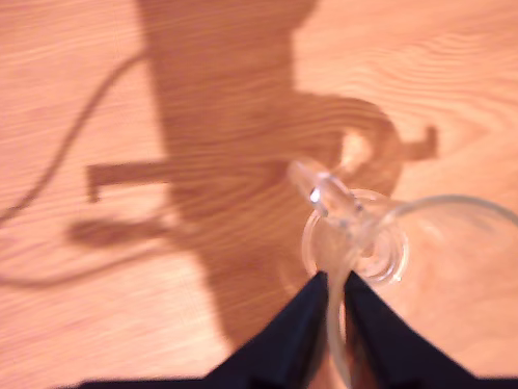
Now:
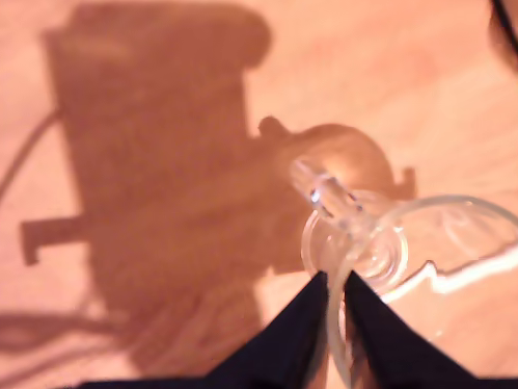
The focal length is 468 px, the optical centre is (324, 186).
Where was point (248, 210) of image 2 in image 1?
hidden
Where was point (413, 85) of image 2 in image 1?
out of view
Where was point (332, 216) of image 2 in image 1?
moved
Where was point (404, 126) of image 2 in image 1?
out of view
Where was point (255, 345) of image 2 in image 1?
on the gripper
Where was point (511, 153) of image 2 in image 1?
out of view
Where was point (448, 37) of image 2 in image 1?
out of view
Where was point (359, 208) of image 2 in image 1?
moved
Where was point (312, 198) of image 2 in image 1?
moved
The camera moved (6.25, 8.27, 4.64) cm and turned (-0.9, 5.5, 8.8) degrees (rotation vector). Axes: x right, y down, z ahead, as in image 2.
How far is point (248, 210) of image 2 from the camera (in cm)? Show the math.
Match in image 1: hidden, so can't triangulate
Depth ≈ 23.0 cm
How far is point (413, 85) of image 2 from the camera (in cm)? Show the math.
Match in image 1: out of view, so can't triangulate
Depth ≈ 25.3 cm
